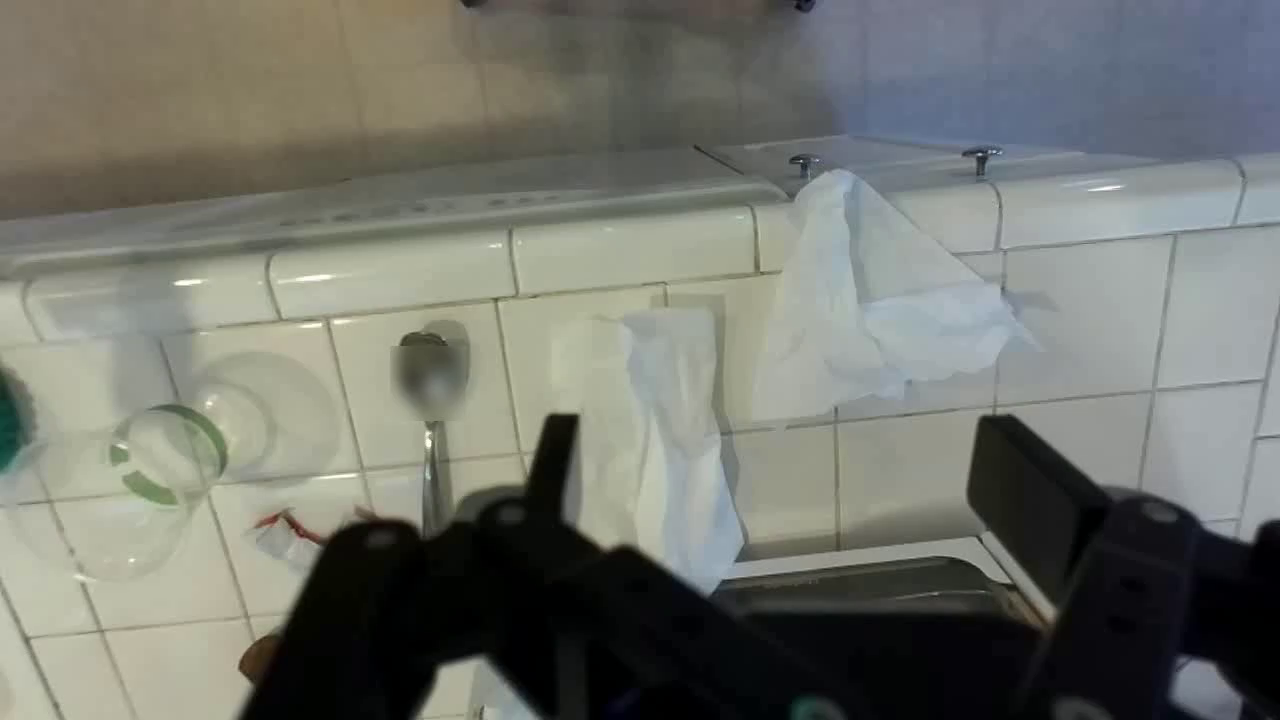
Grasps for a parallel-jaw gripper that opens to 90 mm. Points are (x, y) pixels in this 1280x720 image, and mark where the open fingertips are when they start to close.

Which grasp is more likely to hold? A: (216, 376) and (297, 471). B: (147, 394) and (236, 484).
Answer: B

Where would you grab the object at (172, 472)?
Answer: [[141, 390], [242, 484]]

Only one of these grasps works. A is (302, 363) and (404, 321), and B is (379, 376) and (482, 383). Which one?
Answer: B

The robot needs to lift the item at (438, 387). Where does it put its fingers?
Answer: [[388, 369], [473, 371]]

